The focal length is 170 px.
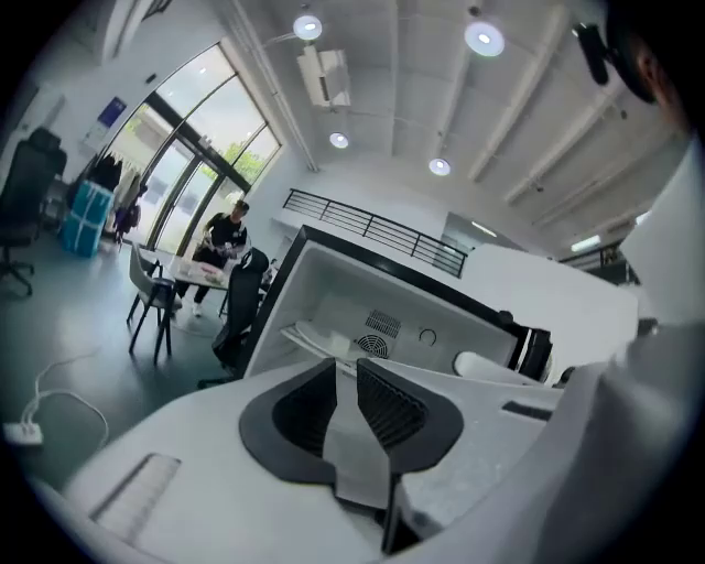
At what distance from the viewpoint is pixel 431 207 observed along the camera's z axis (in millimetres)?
4068

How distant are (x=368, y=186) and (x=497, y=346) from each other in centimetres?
493.5

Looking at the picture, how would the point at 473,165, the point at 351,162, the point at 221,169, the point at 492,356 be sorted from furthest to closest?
the point at 351,162 → the point at 473,165 → the point at 221,169 → the point at 492,356

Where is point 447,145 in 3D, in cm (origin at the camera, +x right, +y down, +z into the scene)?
(243.3, -340.1, 319.9)

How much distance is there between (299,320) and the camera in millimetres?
343

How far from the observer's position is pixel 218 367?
116.9 cm

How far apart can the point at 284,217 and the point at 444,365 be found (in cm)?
518.4

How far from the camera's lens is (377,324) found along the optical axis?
0.421 m

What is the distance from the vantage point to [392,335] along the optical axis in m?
0.412

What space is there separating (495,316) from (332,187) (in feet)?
16.798

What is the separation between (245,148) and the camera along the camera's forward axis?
9.115 ft

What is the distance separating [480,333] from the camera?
0.252 metres

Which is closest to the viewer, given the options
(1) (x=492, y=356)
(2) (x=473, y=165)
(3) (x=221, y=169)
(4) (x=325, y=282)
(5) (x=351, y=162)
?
(1) (x=492, y=356)

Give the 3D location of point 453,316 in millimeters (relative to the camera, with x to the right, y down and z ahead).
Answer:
(170, 63, 251)

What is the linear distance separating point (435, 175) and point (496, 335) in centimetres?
535.0

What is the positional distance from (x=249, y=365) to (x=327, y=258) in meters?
0.219

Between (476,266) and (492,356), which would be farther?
(476,266)

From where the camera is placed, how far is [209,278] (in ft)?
3.927

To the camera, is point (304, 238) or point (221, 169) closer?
point (304, 238)

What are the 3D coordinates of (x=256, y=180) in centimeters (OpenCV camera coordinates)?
(-242.8, -252.6, 350.9)

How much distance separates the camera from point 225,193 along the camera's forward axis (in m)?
3.003

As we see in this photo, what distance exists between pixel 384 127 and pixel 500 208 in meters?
3.988

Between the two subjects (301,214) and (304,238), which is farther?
(301,214)
